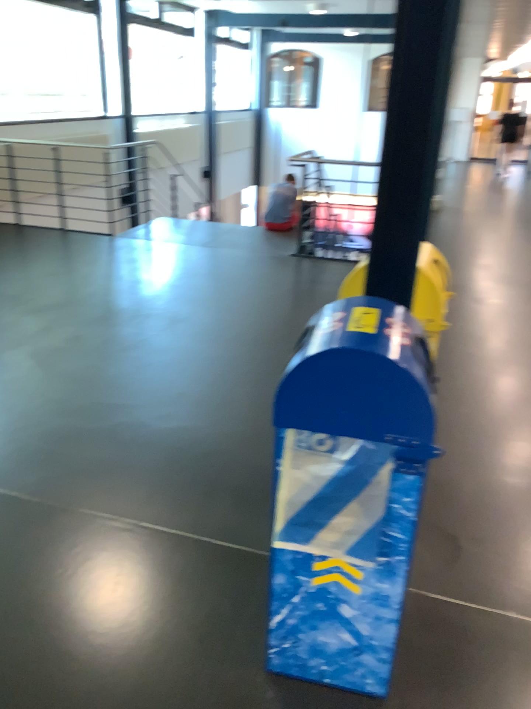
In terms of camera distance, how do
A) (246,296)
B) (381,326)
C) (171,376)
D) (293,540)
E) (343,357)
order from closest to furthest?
(343,357) → (381,326) → (293,540) → (171,376) → (246,296)

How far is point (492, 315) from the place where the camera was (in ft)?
15.3

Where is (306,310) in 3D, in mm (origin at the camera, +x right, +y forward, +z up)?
(322, 4422, 276)

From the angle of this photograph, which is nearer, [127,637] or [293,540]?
[293,540]

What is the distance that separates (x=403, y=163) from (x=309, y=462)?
0.91 m

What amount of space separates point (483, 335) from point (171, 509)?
2859mm

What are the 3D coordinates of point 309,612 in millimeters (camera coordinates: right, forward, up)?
(126, 1618, -734)

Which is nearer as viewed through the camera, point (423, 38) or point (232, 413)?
point (423, 38)

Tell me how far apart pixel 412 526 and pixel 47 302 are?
3.95m

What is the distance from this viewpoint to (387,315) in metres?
1.50

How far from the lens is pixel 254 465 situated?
274 cm

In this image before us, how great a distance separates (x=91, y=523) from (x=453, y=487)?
156cm

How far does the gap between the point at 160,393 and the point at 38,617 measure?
61.4 inches

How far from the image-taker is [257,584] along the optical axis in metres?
2.08

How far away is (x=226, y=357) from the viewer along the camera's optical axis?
3.78 m

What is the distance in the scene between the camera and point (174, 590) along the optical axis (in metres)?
2.02

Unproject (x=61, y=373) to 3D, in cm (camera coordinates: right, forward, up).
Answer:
(-122, 350, -16)

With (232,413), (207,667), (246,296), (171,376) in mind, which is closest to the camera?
(207,667)

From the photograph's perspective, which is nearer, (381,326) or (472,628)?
(381,326)

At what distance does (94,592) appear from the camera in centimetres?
199

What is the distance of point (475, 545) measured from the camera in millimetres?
2271

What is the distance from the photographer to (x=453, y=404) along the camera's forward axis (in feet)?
10.9

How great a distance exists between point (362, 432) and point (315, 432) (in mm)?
110
